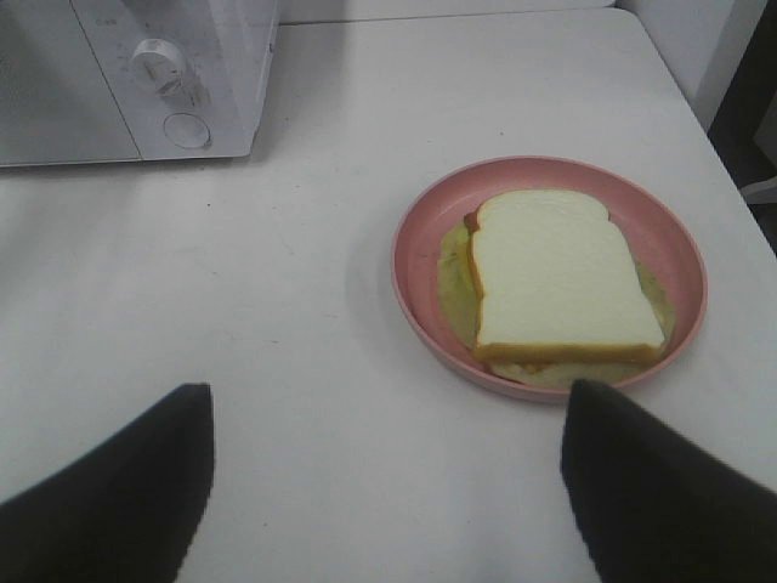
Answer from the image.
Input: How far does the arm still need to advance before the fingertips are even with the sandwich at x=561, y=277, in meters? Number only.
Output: 0.25
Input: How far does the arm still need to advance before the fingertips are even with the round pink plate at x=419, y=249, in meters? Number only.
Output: 0.32
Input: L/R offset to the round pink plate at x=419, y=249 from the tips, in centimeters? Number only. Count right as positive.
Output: +3
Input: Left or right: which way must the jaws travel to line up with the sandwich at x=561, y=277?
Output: right
